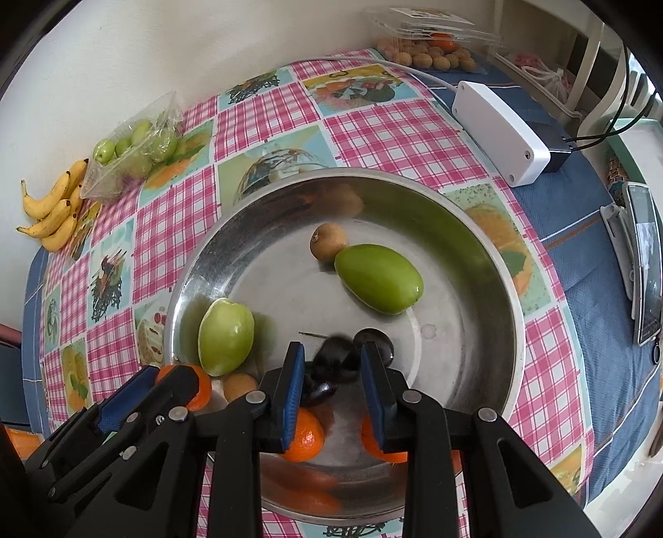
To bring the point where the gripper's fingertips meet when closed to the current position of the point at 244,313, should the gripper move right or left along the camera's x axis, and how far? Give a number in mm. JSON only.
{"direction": "left", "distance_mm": 56}

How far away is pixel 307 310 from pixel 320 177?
0.09m

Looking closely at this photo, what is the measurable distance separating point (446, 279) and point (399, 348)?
5.6 centimetres

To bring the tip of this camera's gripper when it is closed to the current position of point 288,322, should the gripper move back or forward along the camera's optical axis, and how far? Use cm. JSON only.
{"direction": "forward", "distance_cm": 4.7}

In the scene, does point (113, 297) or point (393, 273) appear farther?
point (113, 297)

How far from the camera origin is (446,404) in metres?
0.14

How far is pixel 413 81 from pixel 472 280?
10.36 inches

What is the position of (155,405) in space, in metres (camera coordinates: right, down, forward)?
(-0.079, 0.054, 0.084)

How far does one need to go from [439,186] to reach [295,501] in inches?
10.10

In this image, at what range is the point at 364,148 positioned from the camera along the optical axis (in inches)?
8.18

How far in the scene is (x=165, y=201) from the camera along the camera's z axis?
0.24 m

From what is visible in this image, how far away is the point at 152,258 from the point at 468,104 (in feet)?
1.18

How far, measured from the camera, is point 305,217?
186 millimetres

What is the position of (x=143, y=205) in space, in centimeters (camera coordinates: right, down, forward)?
(-23.5, -9.9, 24.5)

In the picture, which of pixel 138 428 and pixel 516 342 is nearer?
pixel 138 428

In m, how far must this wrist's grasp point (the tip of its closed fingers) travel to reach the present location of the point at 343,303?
0.05

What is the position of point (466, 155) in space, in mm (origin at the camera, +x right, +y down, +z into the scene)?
(128, -121, 191)

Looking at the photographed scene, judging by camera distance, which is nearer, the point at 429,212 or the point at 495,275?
the point at 495,275

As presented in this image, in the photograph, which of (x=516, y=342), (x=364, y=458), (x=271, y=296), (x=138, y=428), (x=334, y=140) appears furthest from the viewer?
(x=334, y=140)

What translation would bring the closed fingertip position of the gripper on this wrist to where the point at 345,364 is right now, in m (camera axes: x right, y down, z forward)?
(0.007, 0.004, -0.005)

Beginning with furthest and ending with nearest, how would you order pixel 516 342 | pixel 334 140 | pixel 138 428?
pixel 334 140 > pixel 516 342 > pixel 138 428

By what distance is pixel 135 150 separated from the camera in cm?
21.0

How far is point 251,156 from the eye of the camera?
0.23 metres

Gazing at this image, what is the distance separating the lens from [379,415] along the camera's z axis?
0.244 ft

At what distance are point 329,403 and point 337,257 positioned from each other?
0.10 meters

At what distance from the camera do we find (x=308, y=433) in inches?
4.87

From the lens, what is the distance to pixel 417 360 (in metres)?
0.15
